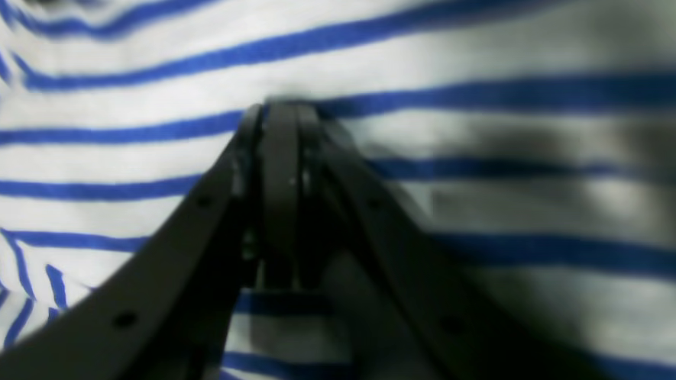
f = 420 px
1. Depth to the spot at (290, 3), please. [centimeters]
About 12.0 cm.
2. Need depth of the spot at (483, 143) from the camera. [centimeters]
Its depth is about 11.5 cm.
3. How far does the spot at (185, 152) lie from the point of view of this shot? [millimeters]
Its depth is about 146 mm.
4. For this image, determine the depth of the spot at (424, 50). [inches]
Its depth is about 4.4 in.
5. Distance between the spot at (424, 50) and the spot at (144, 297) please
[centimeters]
Around 9.1 cm, point to point.
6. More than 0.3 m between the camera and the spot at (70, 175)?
No
